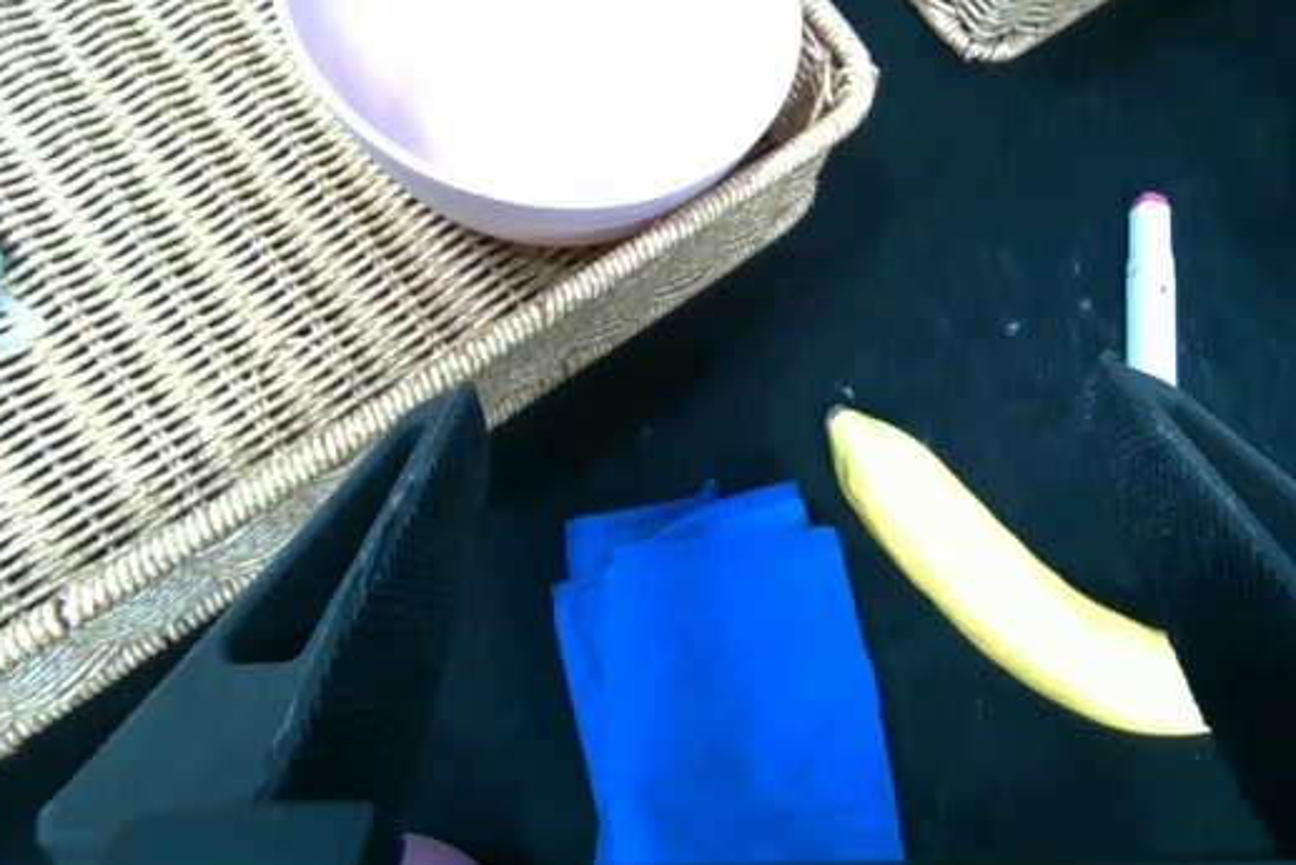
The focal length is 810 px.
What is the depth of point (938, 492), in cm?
27.2
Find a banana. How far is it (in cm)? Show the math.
Position in the image: (1011, 592)
Edges: (832, 455), (1190, 734)
Size in pixels = √((1190 - 832)² + (734 - 455)²) = 454 px
Physical size ≈ 15.1 cm
Depth = focal length × physical size / size in pixels = 810 × 15.1 / 454 = 26.9 cm
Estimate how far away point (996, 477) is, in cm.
30.4
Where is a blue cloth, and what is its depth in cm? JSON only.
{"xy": [723, 680], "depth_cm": 23.3}
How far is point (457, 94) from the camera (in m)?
0.278
